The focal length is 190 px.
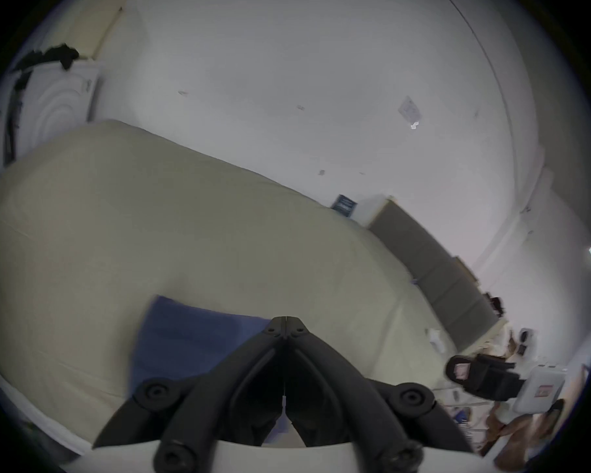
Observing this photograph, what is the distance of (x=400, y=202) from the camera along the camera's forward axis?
1479 mm

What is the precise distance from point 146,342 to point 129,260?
172 millimetres

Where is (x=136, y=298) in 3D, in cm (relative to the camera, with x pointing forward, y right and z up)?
(20.3, -24.4, -9.4)

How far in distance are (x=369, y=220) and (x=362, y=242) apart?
502 mm

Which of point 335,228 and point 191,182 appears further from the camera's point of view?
point 335,228

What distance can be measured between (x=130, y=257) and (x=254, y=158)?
3.054 feet

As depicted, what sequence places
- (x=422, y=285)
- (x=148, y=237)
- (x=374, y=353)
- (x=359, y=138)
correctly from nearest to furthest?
(x=148, y=237) → (x=374, y=353) → (x=422, y=285) → (x=359, y=138)

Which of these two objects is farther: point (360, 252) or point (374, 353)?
point (360, 252)

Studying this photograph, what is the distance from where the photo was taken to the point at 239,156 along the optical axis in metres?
0.991

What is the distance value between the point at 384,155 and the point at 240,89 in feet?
3.452

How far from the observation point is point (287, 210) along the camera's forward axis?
79.9 cm

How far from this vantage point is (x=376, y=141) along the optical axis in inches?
43.49

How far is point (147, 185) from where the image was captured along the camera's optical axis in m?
0.407

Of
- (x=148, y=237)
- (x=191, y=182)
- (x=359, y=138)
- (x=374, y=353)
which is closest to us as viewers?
(x=148, y=237)

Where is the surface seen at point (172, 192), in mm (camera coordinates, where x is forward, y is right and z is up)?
(454, -357, 133)

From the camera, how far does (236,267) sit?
38.1cm

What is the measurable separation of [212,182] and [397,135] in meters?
1.270

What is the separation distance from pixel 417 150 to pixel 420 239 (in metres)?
0.761

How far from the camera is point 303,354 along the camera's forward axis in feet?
0.217

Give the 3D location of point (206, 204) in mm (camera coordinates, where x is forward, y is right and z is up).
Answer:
(503, -265, 98)

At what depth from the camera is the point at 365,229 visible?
1.319 meters

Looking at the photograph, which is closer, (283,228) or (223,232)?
(223,232)

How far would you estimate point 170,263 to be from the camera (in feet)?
0.951
